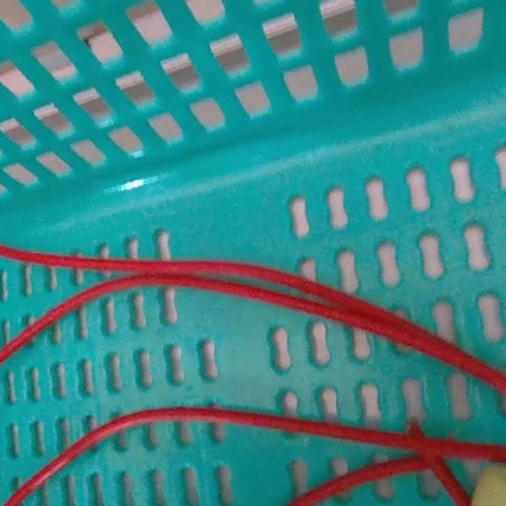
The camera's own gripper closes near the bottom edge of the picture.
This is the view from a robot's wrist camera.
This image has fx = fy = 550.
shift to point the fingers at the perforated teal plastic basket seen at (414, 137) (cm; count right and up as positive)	4.6, 5.0
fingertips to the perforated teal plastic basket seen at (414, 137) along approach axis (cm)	5.5
